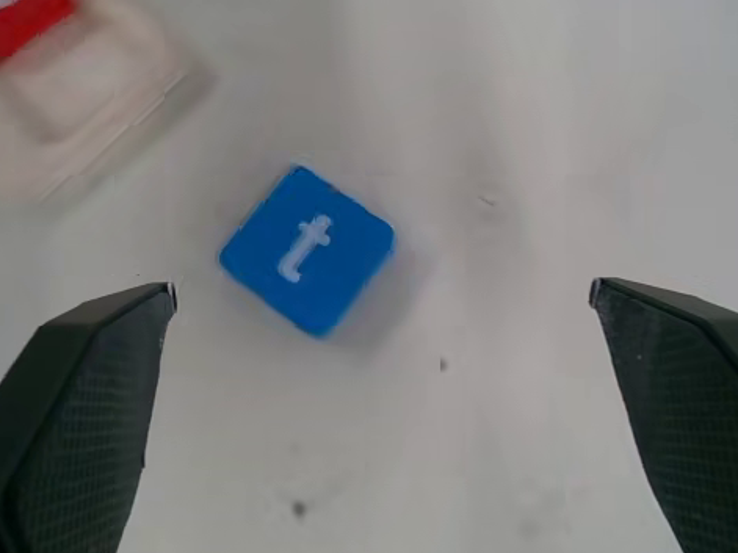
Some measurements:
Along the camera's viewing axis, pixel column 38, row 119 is 17 centimeters out.
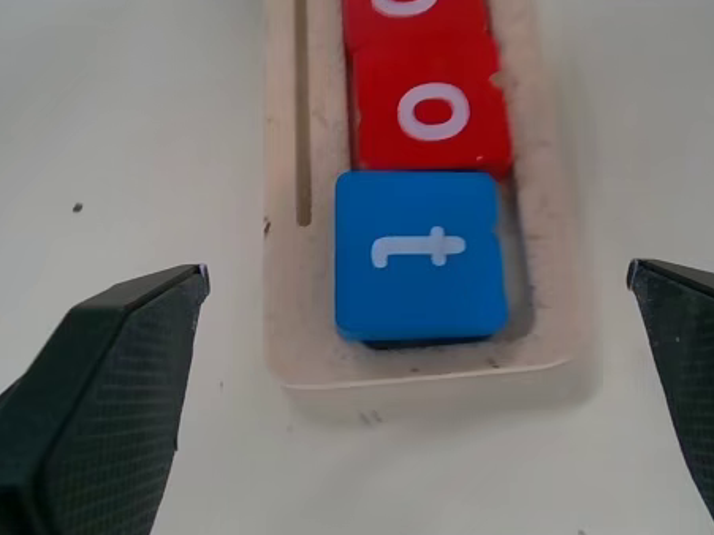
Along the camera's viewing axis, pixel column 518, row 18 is 14 centimeters out.
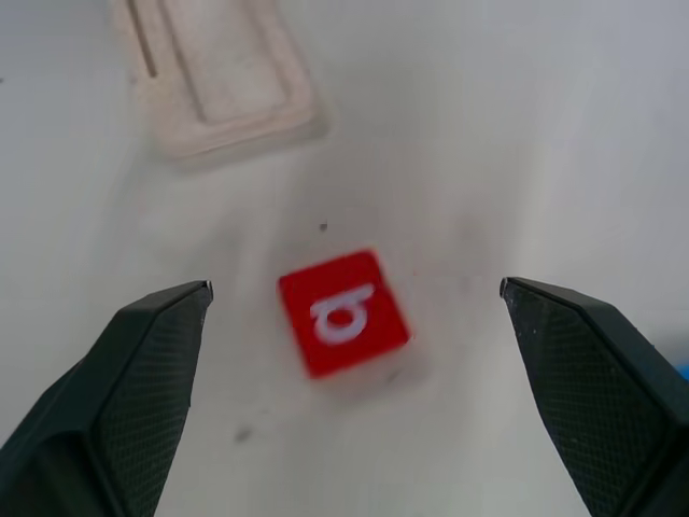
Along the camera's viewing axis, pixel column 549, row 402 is 8 centimeters out.
